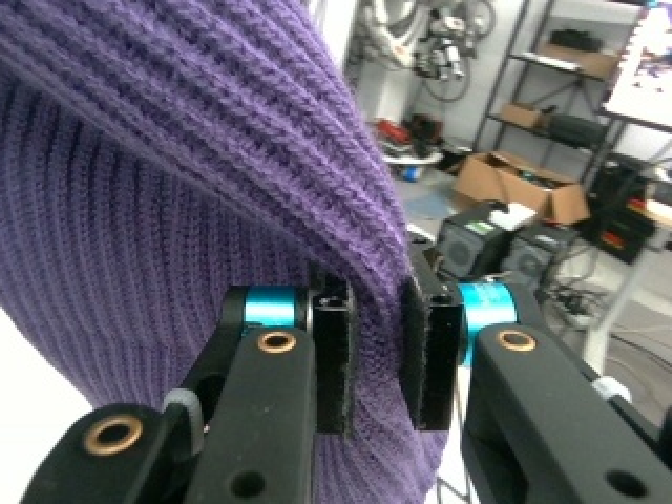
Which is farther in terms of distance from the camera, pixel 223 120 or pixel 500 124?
pixel 500 124

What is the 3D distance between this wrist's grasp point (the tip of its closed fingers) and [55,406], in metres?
0.339

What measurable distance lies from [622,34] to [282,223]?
10.586 feet

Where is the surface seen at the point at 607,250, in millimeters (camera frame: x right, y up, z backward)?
(1504, 6, -2573)

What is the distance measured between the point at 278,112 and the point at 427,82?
352.1 centimetres

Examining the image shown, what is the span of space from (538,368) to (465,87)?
3411 mm

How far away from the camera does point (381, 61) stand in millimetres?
2725

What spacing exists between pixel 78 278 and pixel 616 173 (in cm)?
285.1

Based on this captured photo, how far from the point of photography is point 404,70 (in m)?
2.839

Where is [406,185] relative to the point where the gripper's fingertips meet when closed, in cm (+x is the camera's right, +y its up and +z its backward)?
(42.7, 41.6, -273.4)

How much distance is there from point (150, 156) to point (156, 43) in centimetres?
1.9

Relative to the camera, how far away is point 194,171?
0.079 metres

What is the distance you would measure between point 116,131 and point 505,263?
1.731 metres

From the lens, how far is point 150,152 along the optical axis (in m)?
0.078

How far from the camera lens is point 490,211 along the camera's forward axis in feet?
5.606

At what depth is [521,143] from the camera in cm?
307.2

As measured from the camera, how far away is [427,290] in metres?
0.088

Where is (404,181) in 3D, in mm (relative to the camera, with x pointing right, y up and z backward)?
(430, 447, -2918)

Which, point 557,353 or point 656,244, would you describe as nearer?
point 557,353

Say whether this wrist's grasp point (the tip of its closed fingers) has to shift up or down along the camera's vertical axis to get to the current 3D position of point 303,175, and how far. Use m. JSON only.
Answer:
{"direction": "up", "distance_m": 0.020}

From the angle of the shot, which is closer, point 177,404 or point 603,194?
point 177,404

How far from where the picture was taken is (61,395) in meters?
0.352

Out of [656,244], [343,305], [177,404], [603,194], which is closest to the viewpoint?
[177,404]

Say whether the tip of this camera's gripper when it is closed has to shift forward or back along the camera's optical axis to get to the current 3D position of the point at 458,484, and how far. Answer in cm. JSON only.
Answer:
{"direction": "forward", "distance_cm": 25.0}

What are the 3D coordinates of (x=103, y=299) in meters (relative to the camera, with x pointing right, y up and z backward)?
(-0.056, -0.011, -0.109)

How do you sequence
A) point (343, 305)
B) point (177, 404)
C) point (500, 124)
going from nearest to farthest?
point (177, 404) < point (343, 305) < point (500, 124)

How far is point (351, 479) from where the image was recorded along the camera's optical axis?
0.379 feet
